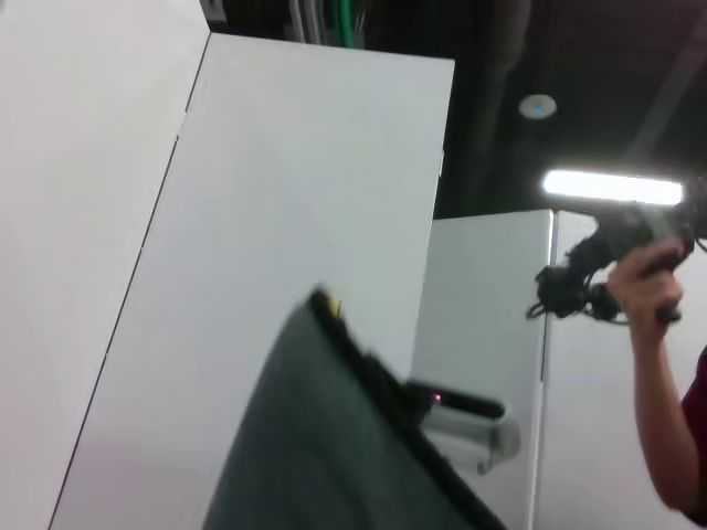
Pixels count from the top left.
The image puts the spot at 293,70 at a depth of 105 cm.
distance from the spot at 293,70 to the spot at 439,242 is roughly 70 cm
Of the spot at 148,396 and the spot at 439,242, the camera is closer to the spot at 148,396.
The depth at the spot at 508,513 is 128 cm.
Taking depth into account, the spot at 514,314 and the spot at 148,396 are 85 cm apart.
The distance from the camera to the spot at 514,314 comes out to 144 cm.
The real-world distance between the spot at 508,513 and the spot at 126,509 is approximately 76 cm.
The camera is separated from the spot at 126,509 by 80 cm.
